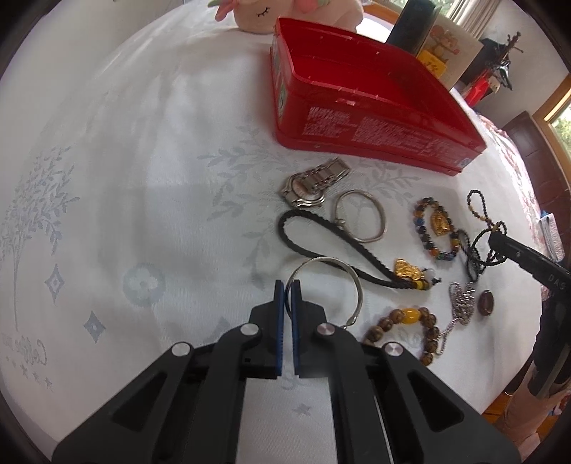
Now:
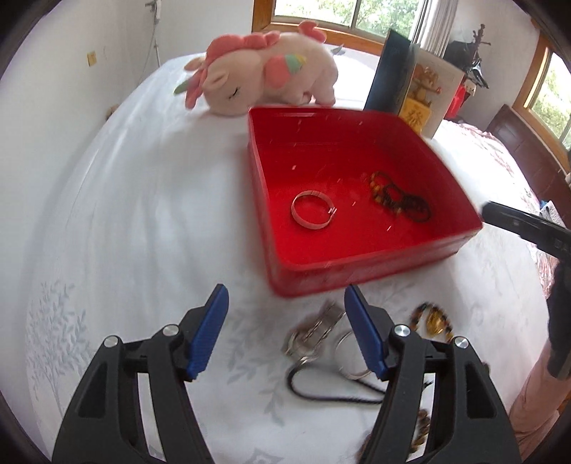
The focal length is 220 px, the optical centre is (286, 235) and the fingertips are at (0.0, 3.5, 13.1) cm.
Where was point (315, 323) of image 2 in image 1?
[316, 168]
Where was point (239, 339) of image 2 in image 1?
[232, 174]
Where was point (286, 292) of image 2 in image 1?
[290, 142]
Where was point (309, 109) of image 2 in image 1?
[333, 28]
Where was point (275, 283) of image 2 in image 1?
[280, 129]
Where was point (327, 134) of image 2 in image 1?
[346, 54]
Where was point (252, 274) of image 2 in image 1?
[259, 124]
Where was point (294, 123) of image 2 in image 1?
[317, 37]
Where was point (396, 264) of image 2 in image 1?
[403, 144]
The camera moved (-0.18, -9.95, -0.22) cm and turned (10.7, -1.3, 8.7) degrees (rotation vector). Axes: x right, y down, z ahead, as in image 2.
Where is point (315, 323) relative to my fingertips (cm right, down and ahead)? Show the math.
Same point in image 1: (316, 168)
Lens distortion: small
With the camera's turn undone = (316, 168) rotated by (-10.7, 1.3, -8.7) degrees = (313, 207)
Disparity in y = 207 - 323 = -116 px
Pixels from centre = 207 - 235 = -28 px
Depth = (focal length * move down - pixels from centre * move ahead) / disparity = (220 * (-9.95) - (-28) * (-0.22)) / (-116) = (-2189 - 6.16) / (-116) = -2195.16 / (-116) = 18.9 cm
Right of the camera ≈ 2.7 cm
Down from the camera ≈ 8.1 cm
Offset = (right, down, depth) - fingertips = (2.7, 8.1, 18.9) - (0.0, 3.5, 13.1) = (2.7, 4.6, 5.8) cm
Is that point where the fingertips would close? no
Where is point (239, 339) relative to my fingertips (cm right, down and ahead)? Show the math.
Same point in image 1: (232, 174)
Lens distortion: too large to triangulate
Estimated depth ≈ 17.0 cm
Right of the camera ≈ -4.0 cm
Down from the camera ≈ 9.0 cm
Offset = (right, down, depth) - fingertips = (-4.0, 9.0, 17.0) - (0.0, 3.5, 13.1) = (-4.0, 5.5, 3.9) cm
Is that point where the fingertips would close? no
